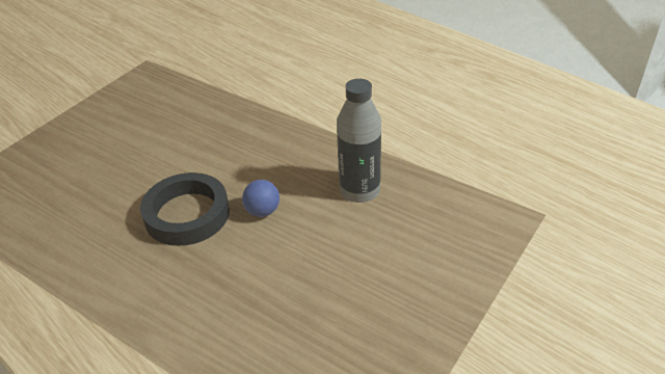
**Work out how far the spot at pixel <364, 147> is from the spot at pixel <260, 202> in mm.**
140

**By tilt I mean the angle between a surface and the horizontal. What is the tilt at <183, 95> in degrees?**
0

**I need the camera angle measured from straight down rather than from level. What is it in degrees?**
47

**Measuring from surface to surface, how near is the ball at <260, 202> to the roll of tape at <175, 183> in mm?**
19

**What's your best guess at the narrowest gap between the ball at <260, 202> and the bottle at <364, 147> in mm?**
79

